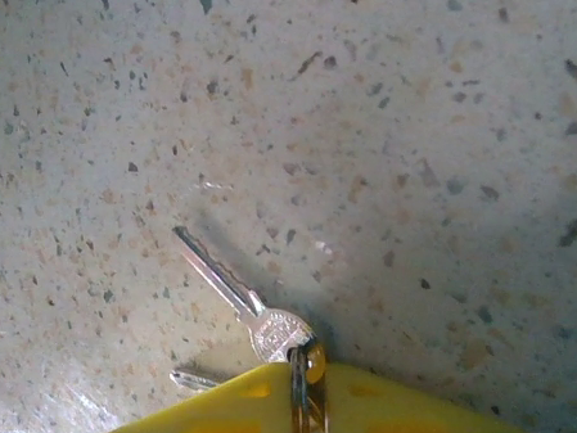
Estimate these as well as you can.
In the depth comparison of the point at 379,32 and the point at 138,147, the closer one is the point at 379,32.
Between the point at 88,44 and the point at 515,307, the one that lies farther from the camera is the point at 88,44.
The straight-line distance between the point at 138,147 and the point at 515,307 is 8.1cm.
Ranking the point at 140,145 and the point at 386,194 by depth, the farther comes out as the point at 140,145.
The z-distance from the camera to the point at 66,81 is 11.8cm.
